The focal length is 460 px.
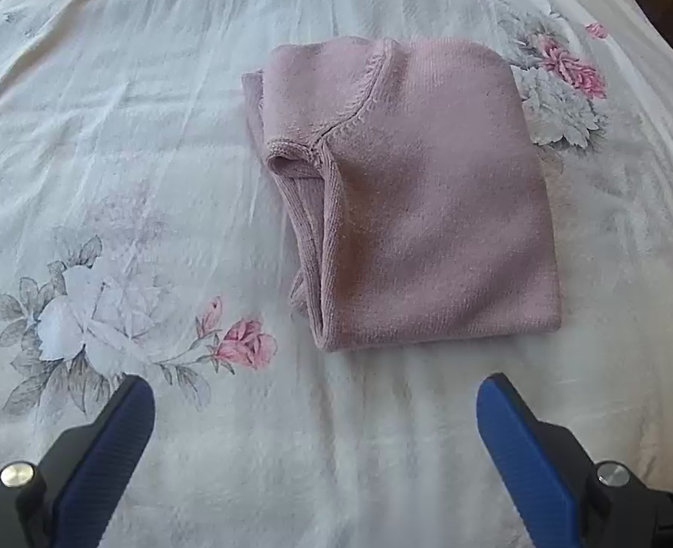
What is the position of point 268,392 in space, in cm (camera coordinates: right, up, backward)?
(-4.9, -8.6, -32.5)

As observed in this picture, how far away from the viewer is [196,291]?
34.6 centimetres

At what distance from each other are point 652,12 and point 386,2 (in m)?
2.091

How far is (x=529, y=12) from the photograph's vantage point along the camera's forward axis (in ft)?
1.929

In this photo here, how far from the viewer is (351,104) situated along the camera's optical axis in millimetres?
323

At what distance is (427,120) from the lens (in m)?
0.323

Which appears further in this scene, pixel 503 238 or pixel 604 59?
pixel 604 59

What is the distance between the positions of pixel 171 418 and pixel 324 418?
111 mm

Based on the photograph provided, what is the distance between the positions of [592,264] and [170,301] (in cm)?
39.6

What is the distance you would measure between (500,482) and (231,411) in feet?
0.716

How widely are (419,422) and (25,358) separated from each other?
31.1 cm

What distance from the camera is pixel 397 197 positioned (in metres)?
0.309

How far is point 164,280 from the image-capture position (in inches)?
13.56

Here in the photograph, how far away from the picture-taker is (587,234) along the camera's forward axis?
428 millimetres

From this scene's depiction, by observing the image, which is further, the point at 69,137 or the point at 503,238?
the point at 69,137

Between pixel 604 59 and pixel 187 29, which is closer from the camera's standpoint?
pixel 187 29

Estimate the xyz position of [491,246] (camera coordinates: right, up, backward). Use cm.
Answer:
(11.1, 1.9, -31.9)

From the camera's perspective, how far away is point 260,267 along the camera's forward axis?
361mm

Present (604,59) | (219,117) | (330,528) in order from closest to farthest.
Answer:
(330,528), (219,117), (604,59)

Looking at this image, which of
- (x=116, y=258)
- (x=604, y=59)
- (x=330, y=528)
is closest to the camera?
(x=330, y=528)

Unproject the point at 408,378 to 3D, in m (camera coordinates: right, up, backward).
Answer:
(0.055, -0.079, -0.343)

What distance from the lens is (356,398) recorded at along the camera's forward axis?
33.3 centimetres

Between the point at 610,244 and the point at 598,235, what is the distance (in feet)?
0.060
